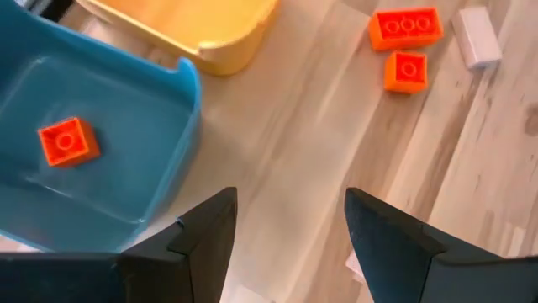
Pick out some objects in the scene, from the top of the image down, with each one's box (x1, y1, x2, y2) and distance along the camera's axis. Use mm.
blue plastic bin: [0, 0, 200, 252]; 254 mm
yellow plastic bin: [77, 0, 278, 76]; 273 mm
white block: [452, 7, 502, 68]; 279 mm
orange toy brick: [369, 8, 444, 50]; 267 mm
orange toy brick: [384, 51, 428, 93]; 258 mm
orange toy brick: [38, 117, 100, 167]; 232 mm

